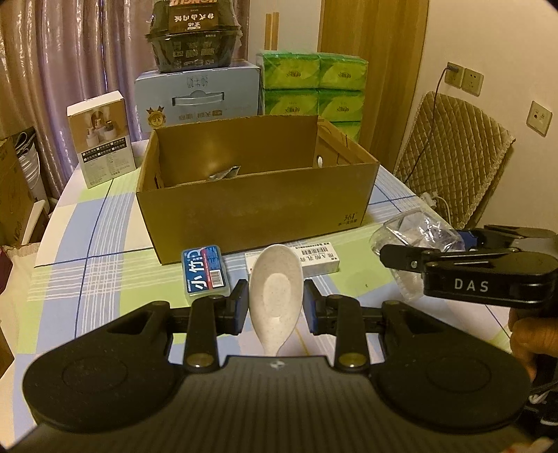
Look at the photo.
**Question:** Distance of the padded chair located at column 453, row 157 from the lens? In m, please.
**Answer:** 0.767

**Question:** How far do you reckon the open cardboard box located at column 258, row 206 is from the container located at column 415, row 233? In m, please.
**Answer:** 0.202

**Question:** From where the camera sits, does the light blue carton located at column 199, row 98 lie nearer than the white labelled carton located at column 317, row 260? (Y/N)
**Answer:** N.

**Question:** i need the depth for the container located at column 415, row 233
In m, please.
**Answer:** 0.198

